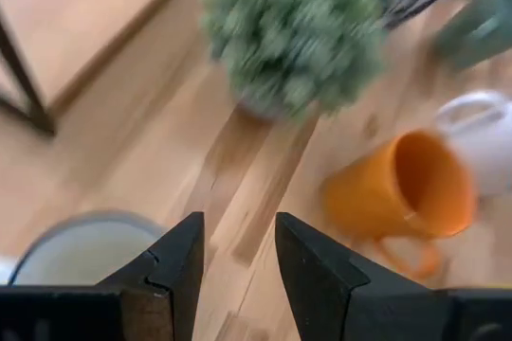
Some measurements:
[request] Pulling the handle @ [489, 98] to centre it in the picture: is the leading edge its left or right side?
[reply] left
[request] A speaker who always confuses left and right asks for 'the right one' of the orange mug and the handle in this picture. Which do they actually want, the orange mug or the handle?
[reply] the orange mug
